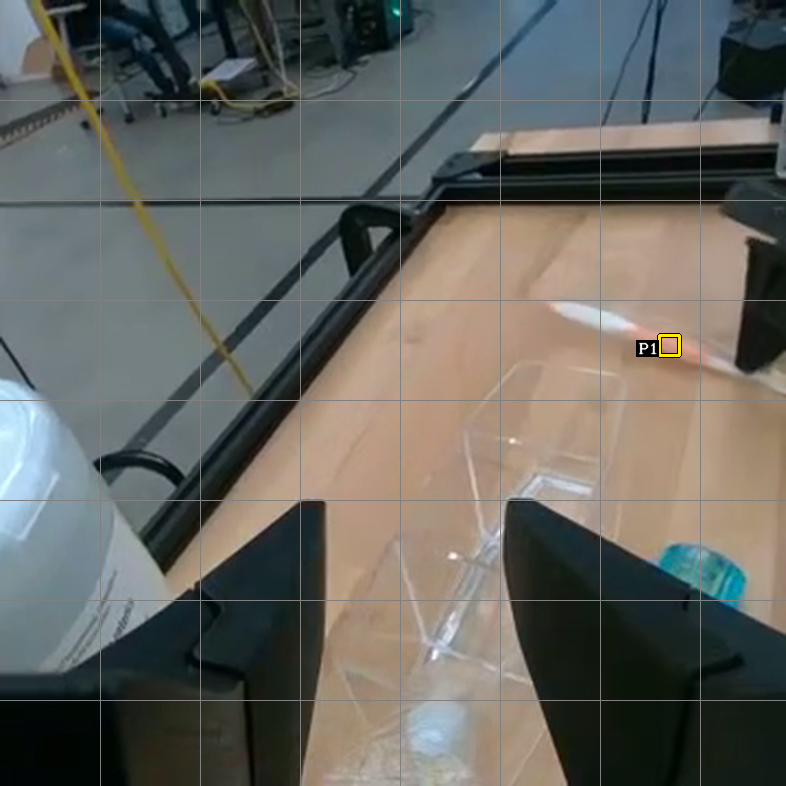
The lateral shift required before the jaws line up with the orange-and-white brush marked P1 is 0.198 m right.
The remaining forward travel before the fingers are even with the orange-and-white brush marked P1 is 0.346 m.
